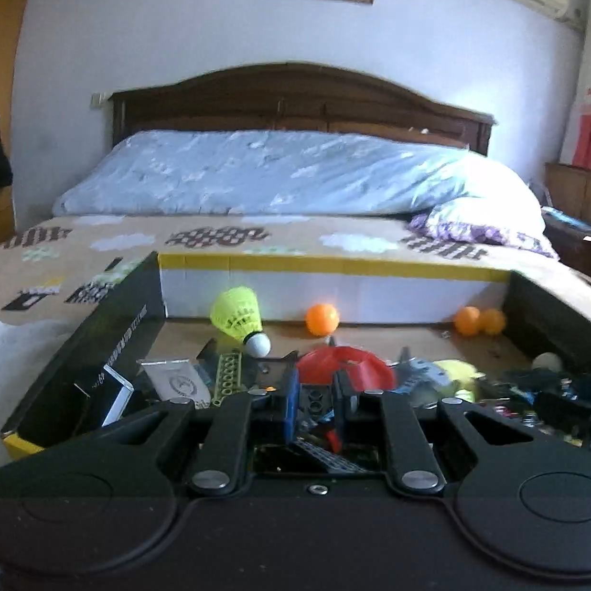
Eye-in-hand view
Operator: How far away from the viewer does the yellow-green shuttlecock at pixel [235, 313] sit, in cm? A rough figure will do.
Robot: 40 centimeters.
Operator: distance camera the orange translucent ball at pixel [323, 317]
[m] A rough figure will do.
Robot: I'd say 0.43 meters.
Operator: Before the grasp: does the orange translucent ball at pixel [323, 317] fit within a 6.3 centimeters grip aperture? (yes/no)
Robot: yes
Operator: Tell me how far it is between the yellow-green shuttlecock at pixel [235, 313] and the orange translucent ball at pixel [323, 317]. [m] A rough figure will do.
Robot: They're about 0.10 meters apart.
